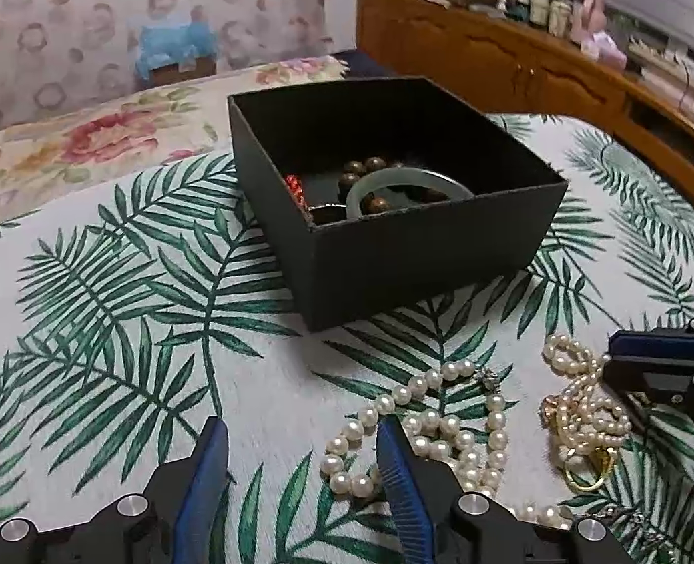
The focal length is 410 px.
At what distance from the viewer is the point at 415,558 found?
0.231ft

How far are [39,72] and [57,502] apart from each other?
2029mm

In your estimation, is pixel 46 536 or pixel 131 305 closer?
pixel 46 536

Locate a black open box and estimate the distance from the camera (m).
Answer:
(438, 250), 0.161 m

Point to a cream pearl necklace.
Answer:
(587, 416)

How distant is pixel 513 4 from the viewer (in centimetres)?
140.8

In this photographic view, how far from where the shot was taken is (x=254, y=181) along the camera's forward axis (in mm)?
188

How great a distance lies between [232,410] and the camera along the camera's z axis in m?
0.14

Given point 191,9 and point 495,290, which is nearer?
point 495,290

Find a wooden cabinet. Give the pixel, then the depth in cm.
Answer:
(538,63), 119.5 cm

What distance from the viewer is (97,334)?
0.519 feet

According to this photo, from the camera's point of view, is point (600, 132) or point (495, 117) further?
point (600, 132)

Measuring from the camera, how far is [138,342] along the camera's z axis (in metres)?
0.16

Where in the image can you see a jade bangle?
(403, 178)

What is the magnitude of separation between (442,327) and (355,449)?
0.07m

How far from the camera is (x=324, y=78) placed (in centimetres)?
117.6

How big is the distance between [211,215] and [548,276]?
189mm

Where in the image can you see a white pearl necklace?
(438, 423)

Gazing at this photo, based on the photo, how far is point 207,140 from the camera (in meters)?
0.87

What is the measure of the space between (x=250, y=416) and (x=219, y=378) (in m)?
0.02

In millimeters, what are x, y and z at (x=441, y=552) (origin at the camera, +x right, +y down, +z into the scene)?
(19, 51, 64)

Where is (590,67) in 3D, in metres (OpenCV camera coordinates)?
(0.798, -0.708, 1.024)
